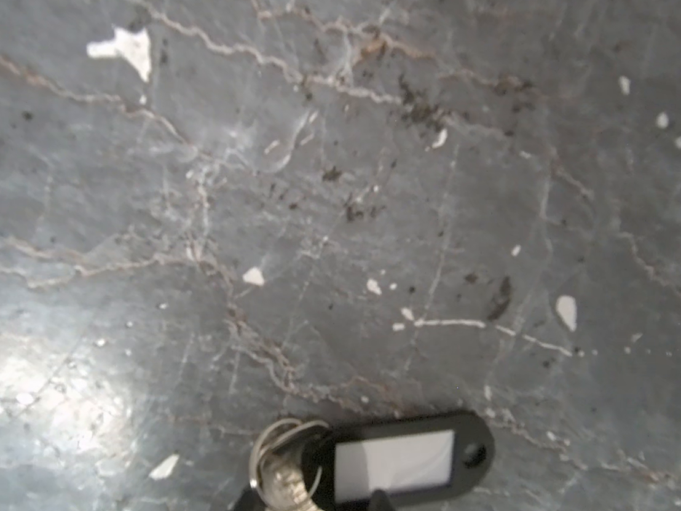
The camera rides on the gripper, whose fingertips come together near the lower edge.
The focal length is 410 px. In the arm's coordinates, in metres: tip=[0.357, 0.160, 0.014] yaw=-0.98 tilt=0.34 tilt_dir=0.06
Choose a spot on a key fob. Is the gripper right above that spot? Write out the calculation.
Key fob: at (425, 459)
Going straight down, the gripper lands at: (320, 499)
Gap right in the picture ≈ 0.026 m
Gap up in the picture ≈ 0.007 m
Picture right, in the arm's axes = (cos(yaw), sin(yaw)) = (cos(-0.98), sin(-0.98)) = (0.557, -0.830)
Picture up, in the arm's axes = (-sin(yaw), cos(yaw)) = (0.830, 0.557)
Move = gap right · picture right + gap up · picture up = 0.026 · (0.557, -0.830) + 0.007 · (0.830, 0.557) = (0.020, -0.018) m
Target = tip + move = (0.357, 0.160) + (0.020, -0.018) = (0.377, 0.142) m
Length of the move = √(0.020² + (-0.018)²) = 0.027 m
Lined up (within 0.02 m)? 0.027 ≥ 0.02, so no
